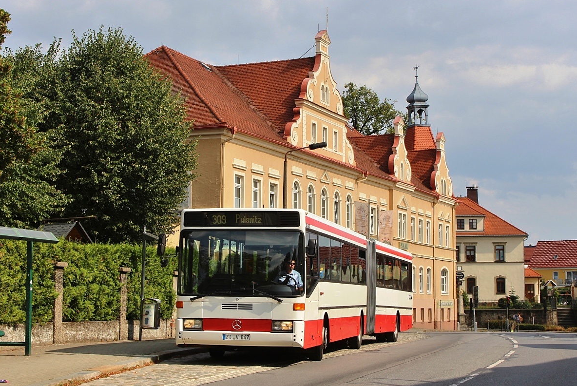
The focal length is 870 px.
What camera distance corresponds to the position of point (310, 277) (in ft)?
60.1

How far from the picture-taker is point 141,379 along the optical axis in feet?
49.4

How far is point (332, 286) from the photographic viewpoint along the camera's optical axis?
810 inches

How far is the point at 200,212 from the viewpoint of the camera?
18293 mm

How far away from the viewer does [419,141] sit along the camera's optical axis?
261ft

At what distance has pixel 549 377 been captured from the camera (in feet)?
54.0

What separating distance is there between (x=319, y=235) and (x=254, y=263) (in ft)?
7.69

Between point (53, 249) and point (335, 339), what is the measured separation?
7.80 m

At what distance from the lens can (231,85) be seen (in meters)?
51.1

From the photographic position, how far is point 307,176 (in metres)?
48.0

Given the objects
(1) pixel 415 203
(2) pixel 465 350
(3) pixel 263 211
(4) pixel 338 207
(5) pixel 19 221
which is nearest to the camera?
(3) pixel 263 211

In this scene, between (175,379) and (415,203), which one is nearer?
(175,379)

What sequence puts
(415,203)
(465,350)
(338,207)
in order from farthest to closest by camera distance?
(415,203) → (338,207) → (465,350)

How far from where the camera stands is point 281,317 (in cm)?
1761

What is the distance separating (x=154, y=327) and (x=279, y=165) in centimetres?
2063

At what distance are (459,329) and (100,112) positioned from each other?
53.5 m

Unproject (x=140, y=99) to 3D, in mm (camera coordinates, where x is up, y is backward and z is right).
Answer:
(3582, -33115, -5646)

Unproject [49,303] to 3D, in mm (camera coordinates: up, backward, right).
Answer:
(-2845, -22315, -6135)

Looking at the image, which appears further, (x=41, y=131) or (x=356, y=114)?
(x=356, y=114)

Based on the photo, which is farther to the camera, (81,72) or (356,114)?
(356,114)

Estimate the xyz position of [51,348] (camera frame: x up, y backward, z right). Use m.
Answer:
(-3.75, -20.94, -5.71)

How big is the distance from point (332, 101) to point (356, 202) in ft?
24.8

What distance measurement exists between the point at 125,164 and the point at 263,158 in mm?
12105
